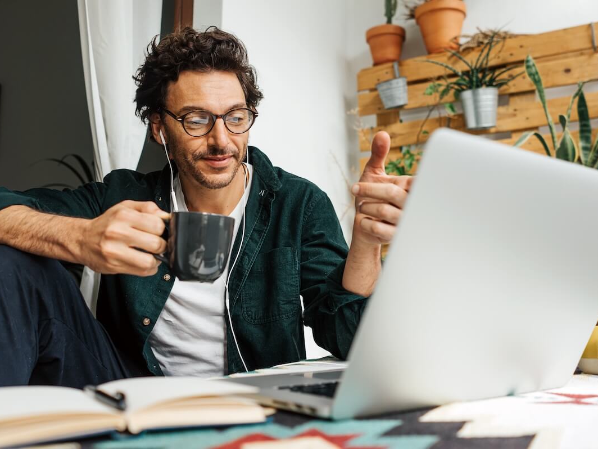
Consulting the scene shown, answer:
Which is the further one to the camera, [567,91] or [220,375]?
[567,91]

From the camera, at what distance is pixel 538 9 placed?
2.65 meters

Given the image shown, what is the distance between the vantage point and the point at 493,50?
2.61m

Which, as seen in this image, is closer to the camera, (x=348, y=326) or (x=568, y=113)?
(x=348, y=326)

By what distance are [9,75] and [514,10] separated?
2.88m

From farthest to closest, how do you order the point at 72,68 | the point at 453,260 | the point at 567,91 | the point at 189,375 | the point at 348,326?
the point at 72,68 → the point at 567,91 → the point at 189,375 → the point at 348,326 → the point at 453,260

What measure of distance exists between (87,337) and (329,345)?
45 cm

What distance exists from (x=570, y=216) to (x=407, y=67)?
2.42 m

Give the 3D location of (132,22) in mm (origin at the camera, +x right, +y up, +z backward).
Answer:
(-585, 710, -2001)

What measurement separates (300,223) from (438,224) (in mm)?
892

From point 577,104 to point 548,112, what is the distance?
167mm

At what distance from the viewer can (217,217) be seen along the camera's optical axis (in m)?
0.72

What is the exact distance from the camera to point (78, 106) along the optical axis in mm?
3245

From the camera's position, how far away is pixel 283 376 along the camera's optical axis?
0.76 meters

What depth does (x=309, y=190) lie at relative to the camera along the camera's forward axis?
140 centimetres

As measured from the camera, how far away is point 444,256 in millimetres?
475

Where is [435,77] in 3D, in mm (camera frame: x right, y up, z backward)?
(667, 716, -2747)

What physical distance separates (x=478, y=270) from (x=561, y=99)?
226 centimetres

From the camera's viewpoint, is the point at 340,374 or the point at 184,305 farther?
the point at 184,305

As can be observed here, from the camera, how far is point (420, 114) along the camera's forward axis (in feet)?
9.34

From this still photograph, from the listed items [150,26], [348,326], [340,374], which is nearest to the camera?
[340,374]

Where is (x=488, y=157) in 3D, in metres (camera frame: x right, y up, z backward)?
(0.15, 0.05, -0.46)

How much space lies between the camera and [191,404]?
0.50m
